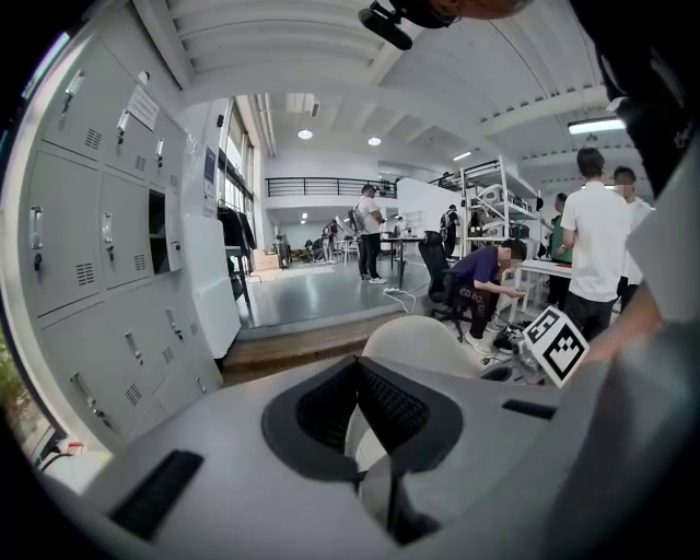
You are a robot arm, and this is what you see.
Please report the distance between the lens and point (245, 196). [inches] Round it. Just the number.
158
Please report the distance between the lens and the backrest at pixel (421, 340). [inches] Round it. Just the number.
17
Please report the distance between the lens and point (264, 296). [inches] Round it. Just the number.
88
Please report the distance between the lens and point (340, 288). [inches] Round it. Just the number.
98
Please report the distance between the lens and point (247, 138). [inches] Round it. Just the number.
147
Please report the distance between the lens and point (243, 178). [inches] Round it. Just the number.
137
